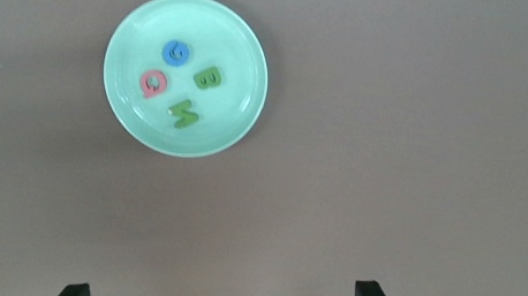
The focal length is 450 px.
Forward gap along the approach axis between gripper tips and the mint green plate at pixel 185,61?
A: 0.20 m
B: 0.81 m
C: 0.40 m
C

The mint green plate: does the gripper go up or down in its camera picture to point straight at it?
A: up
B: down
A

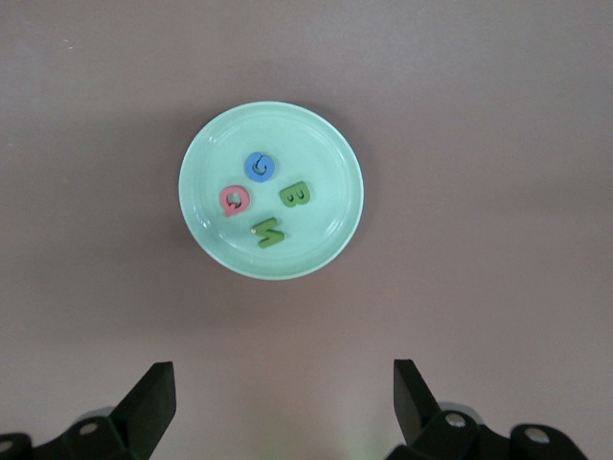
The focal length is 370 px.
Forward gap along the approach axis between gripper tips and the mint green plate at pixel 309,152?
A: 0.25 m
B: 0.06 m
C: 0.16 m
D: 0.10 m
A

The green letter at pixel 273,237: does the gripper go up or down in its camera picture to point straight at it?
A: up
B: down
A

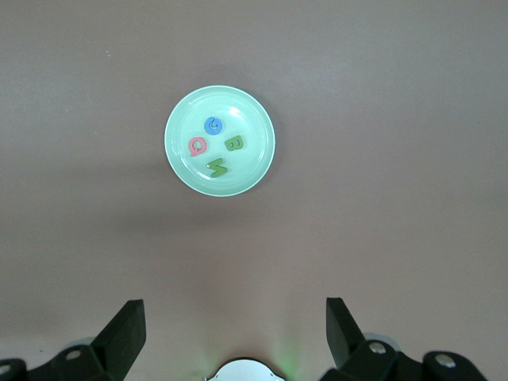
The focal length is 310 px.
Forward gap along the approach axis between gripper tips and the mint green plate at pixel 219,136?
A: 0.42 m
B: 0.87 m
A

The mint green plate: does the gripper go up or down in its camera picture to point straight at it?
A: up
B: down
A

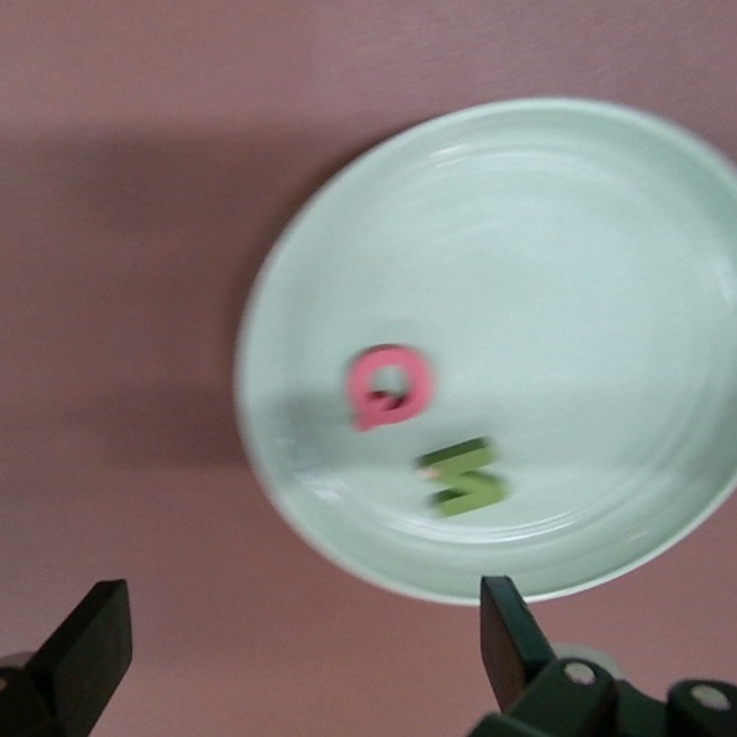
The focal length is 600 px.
Forward gap along the approach axis between gripper tips and the pale mint green plate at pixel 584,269?
A: 0.07 m
B: 0.04 m
C: 0.03 m
A

The pink letter: does the gripper go up or down in its camera picture to point straight at it?
A: up
B: down
A

